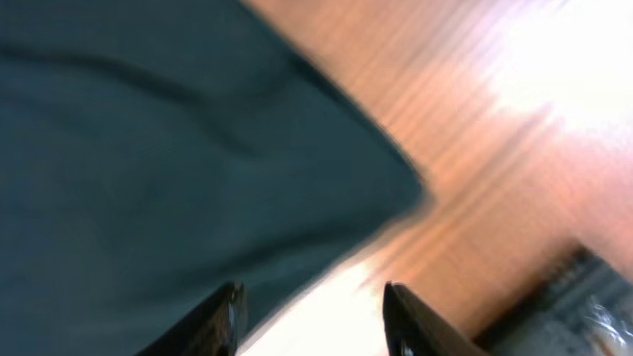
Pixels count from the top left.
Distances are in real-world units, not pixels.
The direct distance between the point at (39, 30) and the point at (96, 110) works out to 0.05 meters.
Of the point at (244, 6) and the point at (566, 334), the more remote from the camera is the point at (566, 334).
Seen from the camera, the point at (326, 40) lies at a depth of 0.18 meters.
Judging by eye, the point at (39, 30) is 0.17 meters from the camera.
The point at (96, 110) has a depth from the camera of 0.19 meters.
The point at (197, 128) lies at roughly 0.19 meters from the camera.
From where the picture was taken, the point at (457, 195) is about 0.22 meters away.
